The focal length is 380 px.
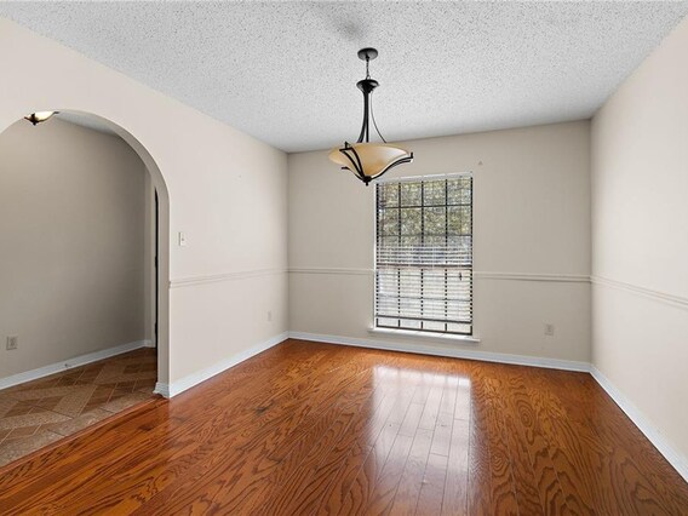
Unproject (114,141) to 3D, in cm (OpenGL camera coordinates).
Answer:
(-272, 139, -440)

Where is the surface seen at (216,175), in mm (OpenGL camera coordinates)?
(-1297, 840, -3802)

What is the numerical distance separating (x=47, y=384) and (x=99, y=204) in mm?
1986

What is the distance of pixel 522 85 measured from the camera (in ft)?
10.1

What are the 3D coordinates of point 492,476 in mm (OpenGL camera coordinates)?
(821, -1215, -2152)

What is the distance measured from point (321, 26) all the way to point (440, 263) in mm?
3012

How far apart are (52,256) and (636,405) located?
530 centimetres

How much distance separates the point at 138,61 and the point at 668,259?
369cm

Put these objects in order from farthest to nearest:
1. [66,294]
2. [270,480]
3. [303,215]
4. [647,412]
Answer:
[303,215] → [66,294] → [647,412] → [270,480]

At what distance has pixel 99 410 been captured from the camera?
2909 mm

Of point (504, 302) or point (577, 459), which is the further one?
point (504, 302)

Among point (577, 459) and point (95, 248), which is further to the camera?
point (95, 248)

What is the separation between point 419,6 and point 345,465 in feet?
8.51

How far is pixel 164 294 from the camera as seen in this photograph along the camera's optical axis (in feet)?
10.6

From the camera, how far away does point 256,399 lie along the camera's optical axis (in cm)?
318

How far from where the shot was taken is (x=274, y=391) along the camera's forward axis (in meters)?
3.34

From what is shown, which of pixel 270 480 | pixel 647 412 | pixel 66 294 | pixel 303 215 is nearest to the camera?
pixel 270 480

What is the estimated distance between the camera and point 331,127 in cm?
406

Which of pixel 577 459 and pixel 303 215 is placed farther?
pixel 303 215

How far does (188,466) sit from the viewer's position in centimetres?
218

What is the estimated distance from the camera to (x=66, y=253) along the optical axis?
3906 mm

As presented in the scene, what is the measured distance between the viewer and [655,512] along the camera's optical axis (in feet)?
6.21

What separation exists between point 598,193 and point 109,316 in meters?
5.36
